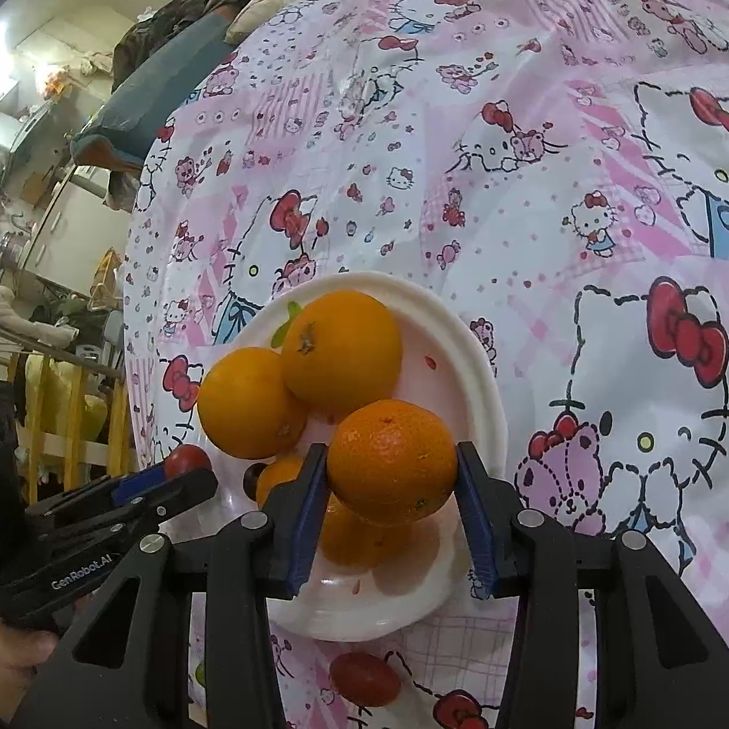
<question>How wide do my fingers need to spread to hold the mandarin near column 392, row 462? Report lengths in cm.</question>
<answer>4.0</answer>
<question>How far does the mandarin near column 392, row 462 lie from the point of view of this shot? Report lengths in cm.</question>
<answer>10.0</answer>
